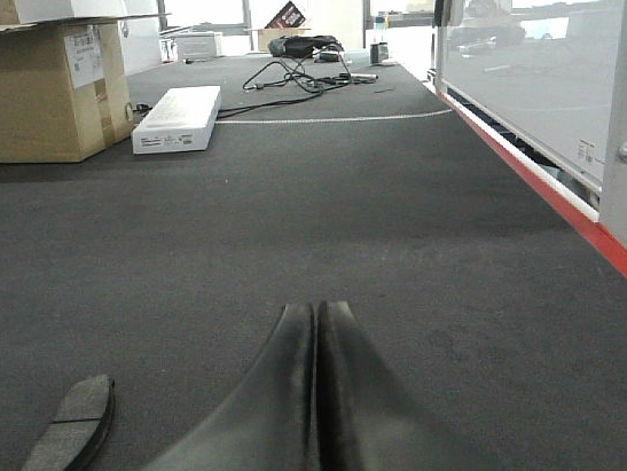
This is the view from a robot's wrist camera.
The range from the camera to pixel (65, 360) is 46.4 centimeters.
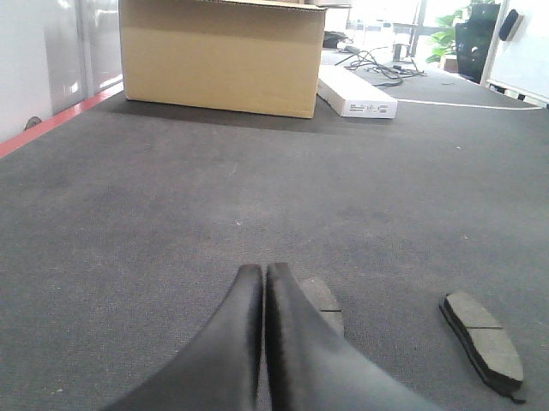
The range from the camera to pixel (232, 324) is 8.9 centimeters.
